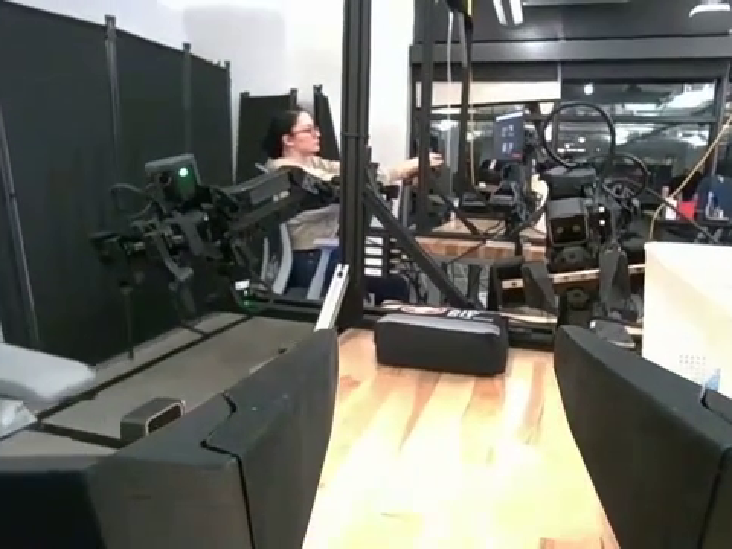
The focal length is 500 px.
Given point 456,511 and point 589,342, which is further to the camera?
point 456,511

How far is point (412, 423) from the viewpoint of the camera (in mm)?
551

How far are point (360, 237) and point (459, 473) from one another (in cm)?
46.3

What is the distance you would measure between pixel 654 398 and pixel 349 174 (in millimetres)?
767

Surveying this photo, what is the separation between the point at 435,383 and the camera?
0.646 m

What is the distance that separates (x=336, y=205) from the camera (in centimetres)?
113.1

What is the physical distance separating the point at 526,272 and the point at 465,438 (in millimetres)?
207

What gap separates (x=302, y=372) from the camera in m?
0.085

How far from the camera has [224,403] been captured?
7.6 cm

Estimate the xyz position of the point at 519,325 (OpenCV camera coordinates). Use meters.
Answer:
(0.248, 0.082, 0.786)

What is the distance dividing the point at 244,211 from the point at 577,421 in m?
0.906

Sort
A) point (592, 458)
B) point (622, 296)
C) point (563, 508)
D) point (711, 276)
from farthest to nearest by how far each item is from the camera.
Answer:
point (622, 296)
point (563, 508)
point (711, 276)
point (592, 458)

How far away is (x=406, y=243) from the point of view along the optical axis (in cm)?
81.6

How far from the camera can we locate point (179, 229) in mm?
792

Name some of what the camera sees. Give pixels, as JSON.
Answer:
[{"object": "person", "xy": [299, 153]}]

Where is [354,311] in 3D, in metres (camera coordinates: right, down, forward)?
(-0.018, 0.065, 0.877)

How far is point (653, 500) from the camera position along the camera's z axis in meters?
0.067

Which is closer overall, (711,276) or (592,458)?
(592,458)
